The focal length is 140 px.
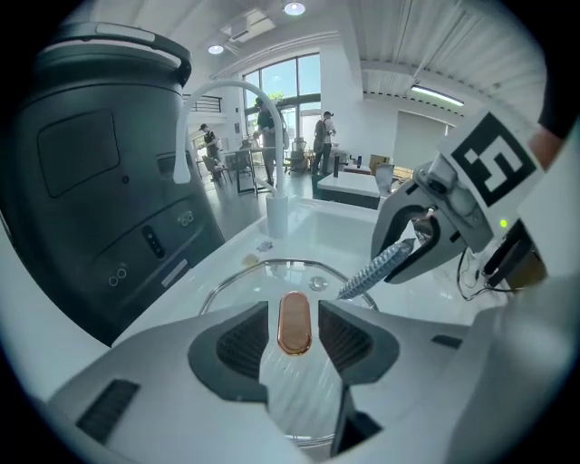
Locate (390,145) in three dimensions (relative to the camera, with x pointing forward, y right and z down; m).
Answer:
(3.415, 3.281, -2.845)

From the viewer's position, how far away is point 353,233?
42.5 centimetres

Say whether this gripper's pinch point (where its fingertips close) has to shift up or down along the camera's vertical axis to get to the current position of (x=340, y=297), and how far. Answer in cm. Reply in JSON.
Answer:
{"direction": "down", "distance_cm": 2.2}

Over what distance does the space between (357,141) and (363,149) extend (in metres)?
0.337

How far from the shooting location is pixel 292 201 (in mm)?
566

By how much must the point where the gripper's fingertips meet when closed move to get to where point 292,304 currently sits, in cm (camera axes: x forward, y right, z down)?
(4.2, -0.6, 3.5)

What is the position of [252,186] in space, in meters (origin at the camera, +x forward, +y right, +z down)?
(2.986, -0.873, -1.055)

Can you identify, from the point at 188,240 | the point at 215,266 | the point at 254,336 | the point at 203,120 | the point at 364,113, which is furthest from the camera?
the point at 203,120

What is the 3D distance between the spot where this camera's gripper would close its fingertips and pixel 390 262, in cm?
9.4

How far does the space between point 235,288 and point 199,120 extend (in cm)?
726.2

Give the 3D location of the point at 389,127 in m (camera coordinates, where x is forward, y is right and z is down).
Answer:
(3.134, 3.184, -3.370)

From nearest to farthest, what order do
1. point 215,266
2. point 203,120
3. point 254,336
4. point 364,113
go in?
point 254,336
point 215,266
point 364,113
point 203,120

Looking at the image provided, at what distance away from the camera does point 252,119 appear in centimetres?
428.1

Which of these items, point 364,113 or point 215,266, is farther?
point 364,113

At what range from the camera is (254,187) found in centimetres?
287.5

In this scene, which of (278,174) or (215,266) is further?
(278,174)

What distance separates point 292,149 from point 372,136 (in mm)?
2831

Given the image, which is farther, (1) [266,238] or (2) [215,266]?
(1) [266,238]

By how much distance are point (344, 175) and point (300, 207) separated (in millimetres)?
967

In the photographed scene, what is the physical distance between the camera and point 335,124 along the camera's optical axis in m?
3.668

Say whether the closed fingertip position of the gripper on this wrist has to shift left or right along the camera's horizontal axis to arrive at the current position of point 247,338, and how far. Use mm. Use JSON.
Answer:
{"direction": "left", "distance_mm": 37}

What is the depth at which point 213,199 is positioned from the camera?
2.640m

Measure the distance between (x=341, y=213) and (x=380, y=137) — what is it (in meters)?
4.960

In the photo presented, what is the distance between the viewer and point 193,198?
375 mm

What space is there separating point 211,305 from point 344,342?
23.4 centimetres

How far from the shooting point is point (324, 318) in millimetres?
96

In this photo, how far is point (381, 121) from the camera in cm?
312.9
